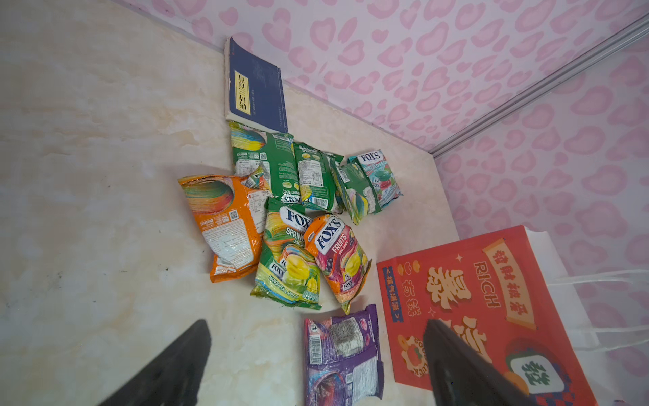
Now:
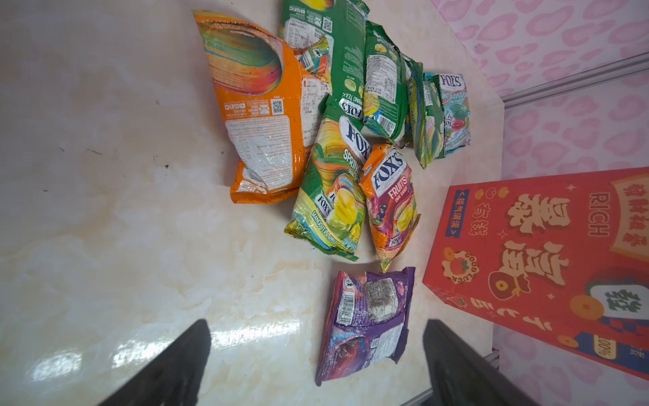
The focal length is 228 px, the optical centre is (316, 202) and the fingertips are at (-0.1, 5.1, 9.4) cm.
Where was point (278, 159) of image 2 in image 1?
[240, 246]
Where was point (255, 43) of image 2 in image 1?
[214, 184]
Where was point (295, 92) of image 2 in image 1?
[244, 203]
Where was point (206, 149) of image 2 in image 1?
[192, 252]
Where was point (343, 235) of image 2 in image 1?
[302, 289]
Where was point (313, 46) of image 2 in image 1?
[254, 172]
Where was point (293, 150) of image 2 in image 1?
[249, 238]
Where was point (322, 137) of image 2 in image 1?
[269, 224]
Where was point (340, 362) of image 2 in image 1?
[321, 402]
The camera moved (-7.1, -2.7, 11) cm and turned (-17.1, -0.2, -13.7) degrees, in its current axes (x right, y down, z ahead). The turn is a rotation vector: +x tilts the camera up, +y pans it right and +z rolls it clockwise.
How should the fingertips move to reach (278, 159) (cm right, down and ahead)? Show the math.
Same point in image 1: (240, 246)
Lens distortion: small
Without the rotation = (240, 246) rotated by (17.1, 0.2, 13.7) degrees = (241, 159)
Disparity in x = 241 - 278 = -37 px
Pixels from centre = 241 - 316 = -75 px
Depth = (focal length * move right - pixels from centre * move ahead) / disparity = (228 * (-7.1) - (-75) * 11) / (-37) = (-1618.8 - (-825)) / (-37) = -793.8 / (-37) = 21.5 cm
Right of the camera: about -3.6 cm
Down from the camera: about -3.8 cm
From the fingertips = (right, down, depth) - fingertips = (-3.6, -3.8, 21.5) - (-0.1, 5.1, 9.4) = (-3.5, -8.9, 12.1) cm
Would the fingertips close on that exact spot? no
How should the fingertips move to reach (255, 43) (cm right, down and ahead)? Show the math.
Same point in image 1: (214, 184)
Lens distortion: small, but non-square pixels can throw off triangulation
Depth: about 18.5 cm
Right of the camera: about -5.0 cm
Down from the camera: about -12.1 cm
From the fingertips = (right, down, depth) - fingertips = (-5.0, -12.1, 18.5) - (-0.1, 5.1, 9.4) = (-4.9, -17.2, 9.1) cm
Would the fingertips close on that exact spot? no
